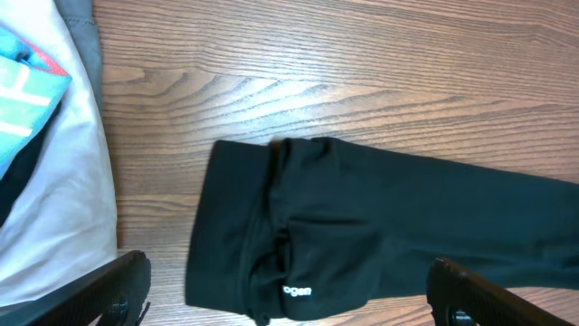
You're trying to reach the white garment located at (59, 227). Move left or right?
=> left
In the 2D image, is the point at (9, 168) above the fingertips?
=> yes
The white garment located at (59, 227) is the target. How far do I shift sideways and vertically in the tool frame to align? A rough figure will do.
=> left 18 cm, down 7 cm
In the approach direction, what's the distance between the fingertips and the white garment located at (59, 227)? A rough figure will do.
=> 11 cm
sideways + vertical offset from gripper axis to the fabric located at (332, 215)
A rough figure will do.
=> right 5 cm, down 13 cm
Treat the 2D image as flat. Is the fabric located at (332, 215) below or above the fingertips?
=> above
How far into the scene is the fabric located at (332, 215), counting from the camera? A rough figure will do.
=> 34 cm
